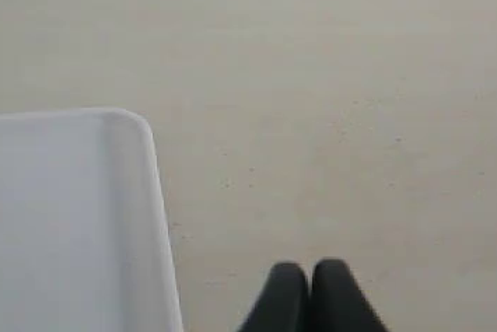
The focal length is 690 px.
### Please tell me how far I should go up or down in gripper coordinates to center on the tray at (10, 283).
down: 11.7 centimeters

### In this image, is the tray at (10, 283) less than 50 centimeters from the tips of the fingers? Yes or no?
yes

